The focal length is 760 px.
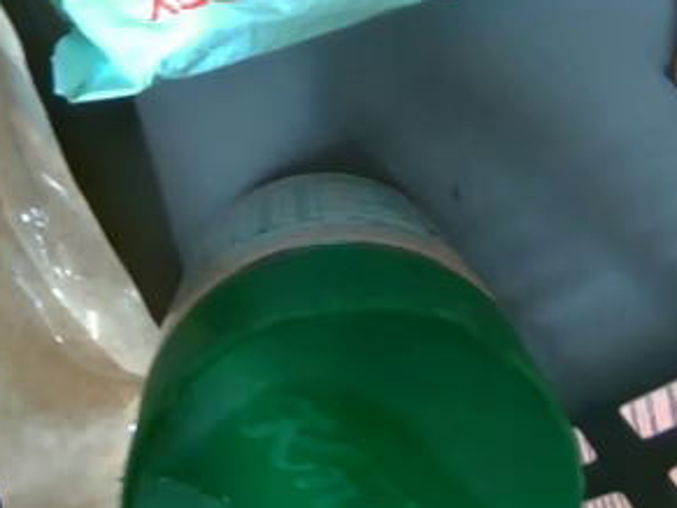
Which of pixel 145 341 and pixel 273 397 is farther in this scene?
pixel 145 341

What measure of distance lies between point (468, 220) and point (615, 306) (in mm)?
45

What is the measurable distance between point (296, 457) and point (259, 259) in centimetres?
3.2

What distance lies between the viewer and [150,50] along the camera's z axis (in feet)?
0.472

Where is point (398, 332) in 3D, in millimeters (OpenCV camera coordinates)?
(8, 10, 99)

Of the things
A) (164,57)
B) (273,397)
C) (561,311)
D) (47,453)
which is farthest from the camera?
(561,311)

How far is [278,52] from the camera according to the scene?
0.168 metres

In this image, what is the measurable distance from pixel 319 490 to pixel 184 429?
2.0 cm

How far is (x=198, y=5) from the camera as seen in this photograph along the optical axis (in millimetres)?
140

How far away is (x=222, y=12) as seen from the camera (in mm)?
141

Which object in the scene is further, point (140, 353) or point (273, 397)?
point (140, 353)

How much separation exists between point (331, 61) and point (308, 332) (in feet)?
0.290

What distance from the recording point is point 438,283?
0.108 metres

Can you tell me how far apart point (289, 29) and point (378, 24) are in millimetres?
28

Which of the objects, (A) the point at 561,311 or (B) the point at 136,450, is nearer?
(B) the point at 136,450

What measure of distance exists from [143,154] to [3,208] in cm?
3.2

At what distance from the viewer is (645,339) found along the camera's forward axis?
0.191 m

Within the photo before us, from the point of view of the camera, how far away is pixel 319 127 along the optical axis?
173mm

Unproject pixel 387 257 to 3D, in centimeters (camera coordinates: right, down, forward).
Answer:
(0.7, 0.0, 11.1)

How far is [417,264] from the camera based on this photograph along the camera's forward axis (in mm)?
112

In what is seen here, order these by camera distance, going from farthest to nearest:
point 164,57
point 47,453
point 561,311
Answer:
point 561,311
point 47,453
point 164,57

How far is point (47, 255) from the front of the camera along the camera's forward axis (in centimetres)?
16.3

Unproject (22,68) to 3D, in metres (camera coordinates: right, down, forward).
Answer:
(-0.062, -0.036, 0.148)
